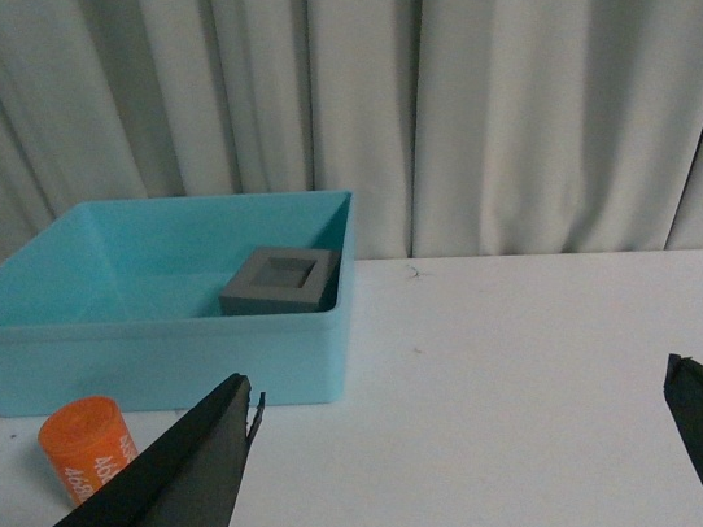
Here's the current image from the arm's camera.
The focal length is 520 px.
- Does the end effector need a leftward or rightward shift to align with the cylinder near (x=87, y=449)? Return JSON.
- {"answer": "left"}
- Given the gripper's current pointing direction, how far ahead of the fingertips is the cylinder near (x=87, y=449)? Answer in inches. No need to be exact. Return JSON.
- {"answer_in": 6}
